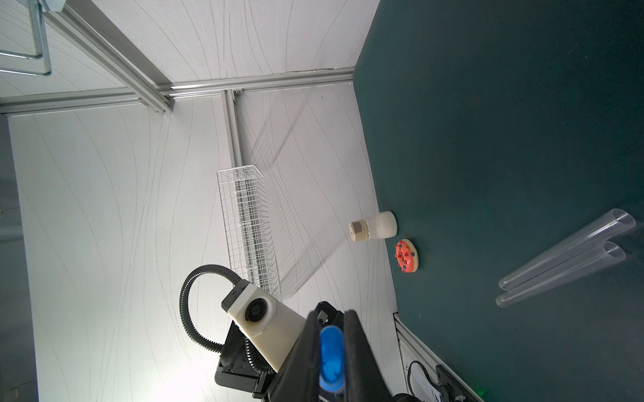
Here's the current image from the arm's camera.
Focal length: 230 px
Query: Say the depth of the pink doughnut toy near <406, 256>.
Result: The depth is 47.8 cm.
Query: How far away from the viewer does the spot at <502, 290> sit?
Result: About 28.9 cm.
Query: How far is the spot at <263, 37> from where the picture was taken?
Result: 53.2 cm from the camera.
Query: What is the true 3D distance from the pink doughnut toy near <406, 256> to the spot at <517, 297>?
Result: About 21.8 cm.
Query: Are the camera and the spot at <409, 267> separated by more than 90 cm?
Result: No
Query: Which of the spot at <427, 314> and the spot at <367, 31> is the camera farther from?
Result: The farther one is the spot at <367, 31>.
